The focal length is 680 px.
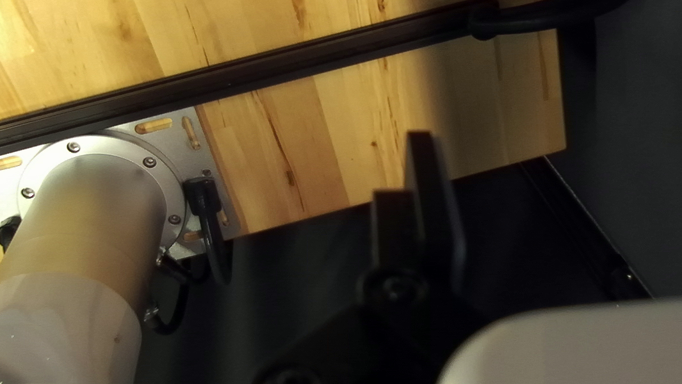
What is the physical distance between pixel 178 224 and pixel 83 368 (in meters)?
0.216

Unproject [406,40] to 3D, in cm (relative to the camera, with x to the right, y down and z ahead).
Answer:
(4.9, -11.3, 50.1)

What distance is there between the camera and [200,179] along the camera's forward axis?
0.546m

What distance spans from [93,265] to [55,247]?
0.028 m

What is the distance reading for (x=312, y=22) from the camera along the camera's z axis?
49.4 cm

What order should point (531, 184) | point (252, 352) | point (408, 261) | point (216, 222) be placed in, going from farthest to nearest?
1. point (531, 184)
2. point (252, 352)
3. point (216, 222)
4. point (408, 261)

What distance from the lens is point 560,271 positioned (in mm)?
765

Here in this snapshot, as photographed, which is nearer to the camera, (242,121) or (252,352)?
(242,121)

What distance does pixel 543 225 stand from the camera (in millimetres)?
816

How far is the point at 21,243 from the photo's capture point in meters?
0.425

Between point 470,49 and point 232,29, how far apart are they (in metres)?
0.180

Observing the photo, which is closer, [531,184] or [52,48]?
[52,48]

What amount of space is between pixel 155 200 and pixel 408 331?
16.70 inches

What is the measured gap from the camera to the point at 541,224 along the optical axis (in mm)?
820

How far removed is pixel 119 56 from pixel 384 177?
0.229 metres

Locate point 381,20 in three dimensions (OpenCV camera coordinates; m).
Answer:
(0.030, -0.127, 0.498)

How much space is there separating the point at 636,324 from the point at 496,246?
75.8 cm

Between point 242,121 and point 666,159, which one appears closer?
point 242,121

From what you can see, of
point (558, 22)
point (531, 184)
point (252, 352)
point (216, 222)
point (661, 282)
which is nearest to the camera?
point (558, 22)

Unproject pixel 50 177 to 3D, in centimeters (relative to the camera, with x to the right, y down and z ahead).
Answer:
(-21.2, -1.1, 50.0)

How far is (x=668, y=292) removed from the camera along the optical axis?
63.4 cm

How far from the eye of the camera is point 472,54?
1.702ft

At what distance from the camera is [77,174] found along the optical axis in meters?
0.478
